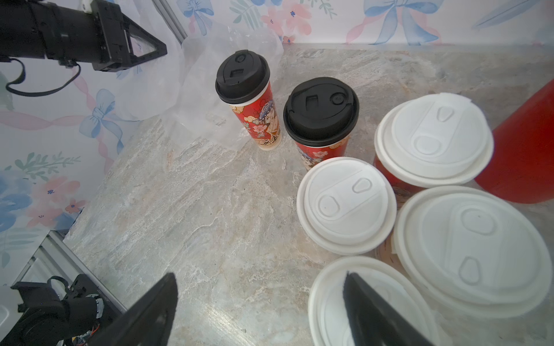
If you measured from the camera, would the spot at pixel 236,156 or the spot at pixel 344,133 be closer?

the spot at pixel 344,133

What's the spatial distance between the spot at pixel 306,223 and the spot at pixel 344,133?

4.1 in

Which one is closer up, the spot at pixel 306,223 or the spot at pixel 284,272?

the spot at pixel 306,223

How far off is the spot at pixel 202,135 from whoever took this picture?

20.5 in

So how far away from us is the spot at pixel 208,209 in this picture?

17.0 in

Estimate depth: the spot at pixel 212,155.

19.2 in

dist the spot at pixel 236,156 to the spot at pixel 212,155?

2.6 in

